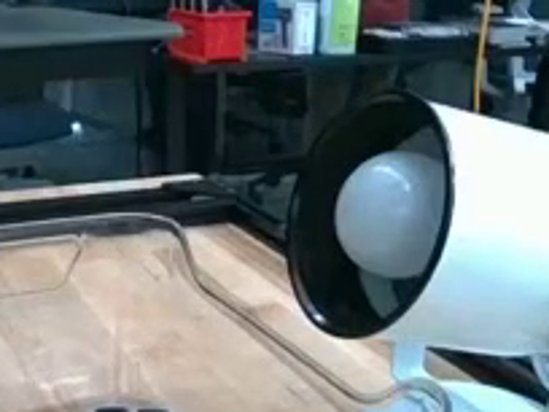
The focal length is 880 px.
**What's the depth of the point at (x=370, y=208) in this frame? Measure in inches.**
About 15.9 inches.

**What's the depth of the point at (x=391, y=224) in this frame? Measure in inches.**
About 15.7 inches.

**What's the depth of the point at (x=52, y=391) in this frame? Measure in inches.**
About 19.3 inches.

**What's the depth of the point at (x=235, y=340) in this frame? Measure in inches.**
About 22.9 inches.

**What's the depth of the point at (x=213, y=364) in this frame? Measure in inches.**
About 21.6 inches.

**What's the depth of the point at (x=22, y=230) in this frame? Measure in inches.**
About 29.1 inches.

